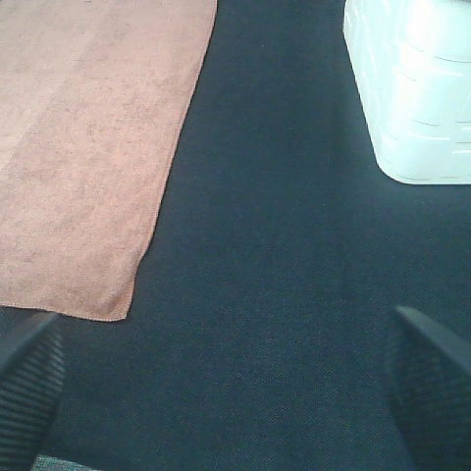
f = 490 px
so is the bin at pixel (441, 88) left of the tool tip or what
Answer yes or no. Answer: No.
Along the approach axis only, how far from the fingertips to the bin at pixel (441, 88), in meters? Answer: 0.247 meters.
